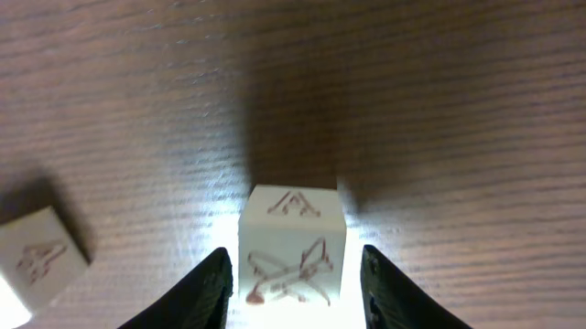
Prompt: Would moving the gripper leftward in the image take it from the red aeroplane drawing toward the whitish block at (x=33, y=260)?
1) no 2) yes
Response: 2) yes

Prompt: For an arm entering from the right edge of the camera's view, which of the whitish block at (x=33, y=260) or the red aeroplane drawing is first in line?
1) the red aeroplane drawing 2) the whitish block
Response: 1) the red aeroplane drawing

